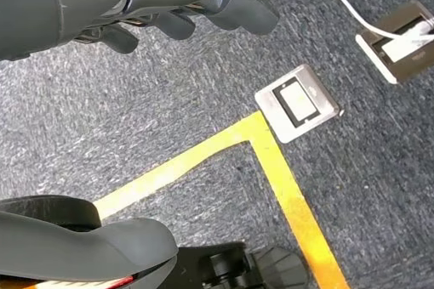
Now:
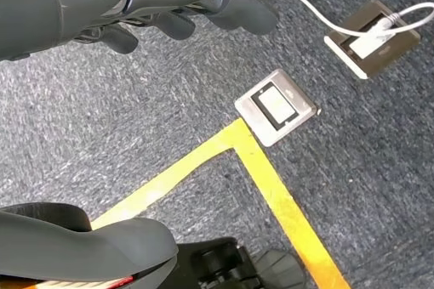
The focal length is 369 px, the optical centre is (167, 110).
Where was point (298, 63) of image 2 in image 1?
[325, 60]
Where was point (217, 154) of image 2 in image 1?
[231, 145]
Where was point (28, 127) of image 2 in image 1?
[45, 99]
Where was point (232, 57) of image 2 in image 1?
[257, 47]
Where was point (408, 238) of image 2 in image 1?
[419, 252]
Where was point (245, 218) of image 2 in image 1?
[253, 212]
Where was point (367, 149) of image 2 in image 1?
[387, 156]
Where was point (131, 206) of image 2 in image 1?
[140, 188]
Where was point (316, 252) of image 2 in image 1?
[321, 255]
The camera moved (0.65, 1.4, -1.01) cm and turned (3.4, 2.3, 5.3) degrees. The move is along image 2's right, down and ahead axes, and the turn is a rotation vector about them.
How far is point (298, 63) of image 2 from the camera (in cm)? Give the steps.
In image 1: (325, 60)
Lens distortion: small
Without the rotation = (325, 60) rotated by (-3.4, -2.3, -5.3) degrees = (303, 69)
Shift in y = 69 - 63 = 6 px, too small to triangulate
Depth by eye: about 72.9 cm
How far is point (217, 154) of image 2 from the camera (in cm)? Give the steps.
In image 1: (231, 145)
Lens distortion: small
Without the rotation = (231, 145) rotated by (-3.4, -2.3, -5.3) degrees = (220, 162)
Shift in y = 162 - 154 = 8 px, too small to triangulate
Depth by eye: about 74.1 cm
